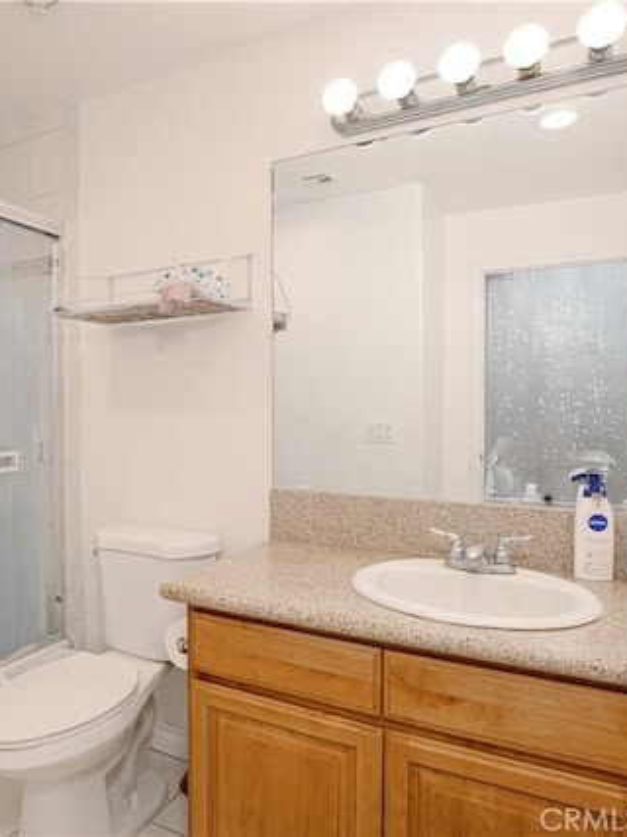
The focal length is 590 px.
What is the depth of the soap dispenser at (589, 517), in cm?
137.3
